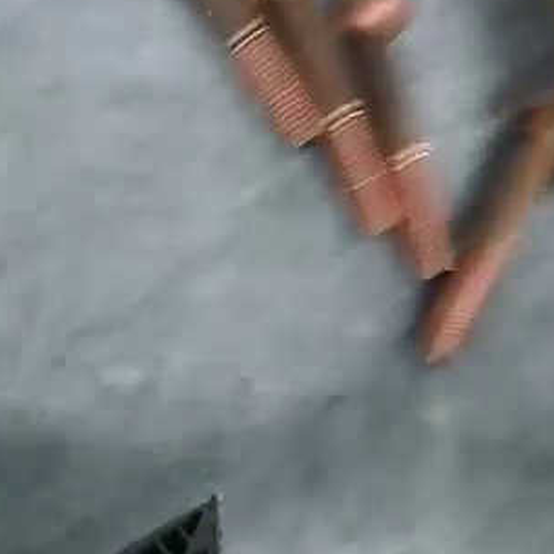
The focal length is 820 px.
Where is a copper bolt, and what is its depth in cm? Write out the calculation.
Position in the image: (266, 75)
Edge pixels: (232, 53), (269, 29)
Size in pixels = √((269 - 232)² + (53 - 29)²) = 44 px
Actual size ≈ 1.1 cm
Distance = focal length × actual size / size in pixels = 820 × 1.1 / 44 = 20.5 cm
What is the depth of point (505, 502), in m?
0.179
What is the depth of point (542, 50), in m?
0.217
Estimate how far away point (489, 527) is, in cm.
17.7
